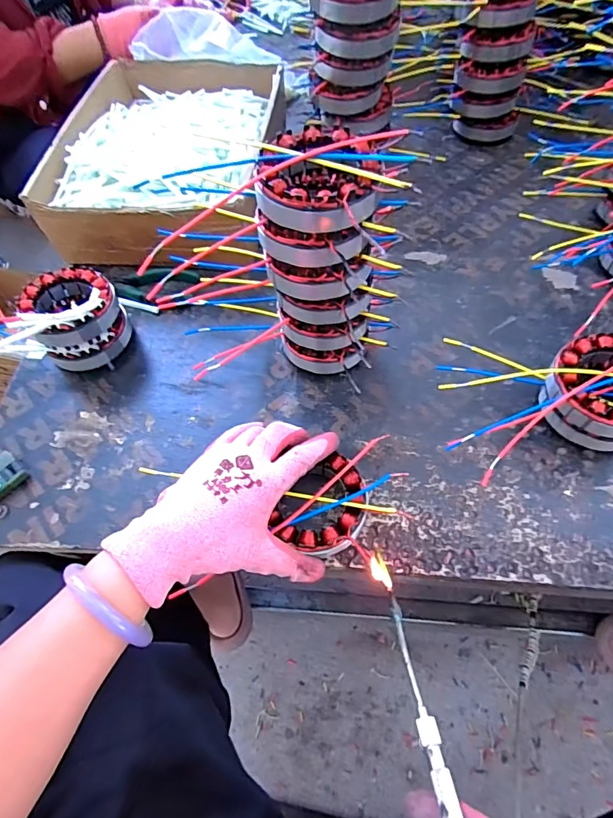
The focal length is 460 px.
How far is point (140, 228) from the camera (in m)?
0.539
